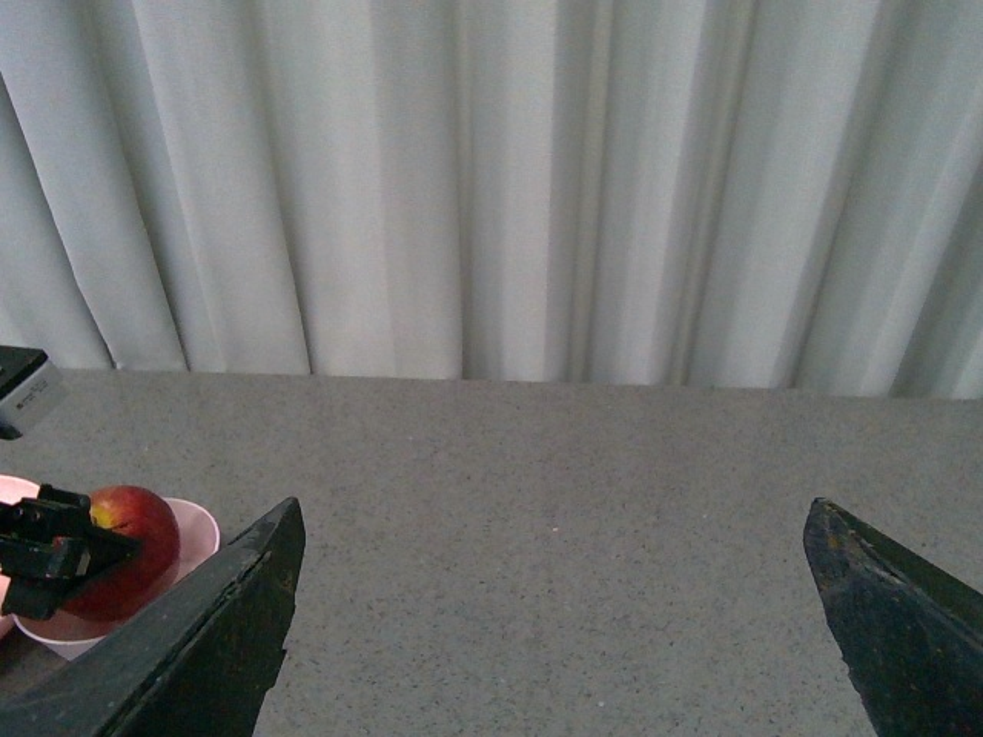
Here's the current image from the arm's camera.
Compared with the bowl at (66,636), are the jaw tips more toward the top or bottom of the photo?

The jaw tips are closer to the top edge than the bowl at (66,636).

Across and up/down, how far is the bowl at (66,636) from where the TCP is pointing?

Adjust 0.276 m to the left and 0.263 m down.

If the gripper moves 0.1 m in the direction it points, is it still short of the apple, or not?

Yes.

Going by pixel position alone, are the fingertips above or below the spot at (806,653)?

In the image, the fingertips are above the spot at (806,653).

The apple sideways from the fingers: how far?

Something like 0.237 m to the left.

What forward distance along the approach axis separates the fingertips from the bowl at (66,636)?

0.171 m from the fingertips.

